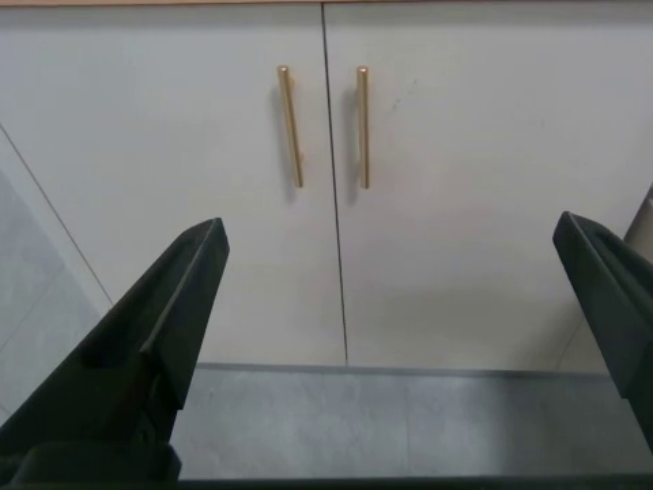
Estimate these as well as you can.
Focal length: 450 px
> What's the camera's distance to the surface at (484, 249) in centimetres? Tell me briefly.
Roughly 60.2cm from the viewpoint.
> How much farther from the camera is the surface at (136, 79) than the surface at (611, 44) in centimetres? Tell me briefly.
Estimated 6.6cm.
> How far is the surface at (265, 422) from where the picture was taken in centimetres? Tell me briefly.
85.3cm.
> What's the camera's distance to the surface at (559, 325) in centimetres? Answer in a sentence.
I'd say 70.7cm.
> Please estimate how far the surface at (265, 422) lies from the surface at (484, 249). (Unit: centimetres) Tell me briefly.
About 53.2cm.
> is the camera less than 100cm away from the surface at (65, 183)
(Y/N)
Y
> What's the as-the-crow-flies distance from the surface at (559, 325) to the surface at (136, 79) in centimetres? Tell me briefly.
Around 69.3cm.
> Camera-to-surface at (546, 83) range in centimetres? Tell me briefly.
Around 43.4cm.
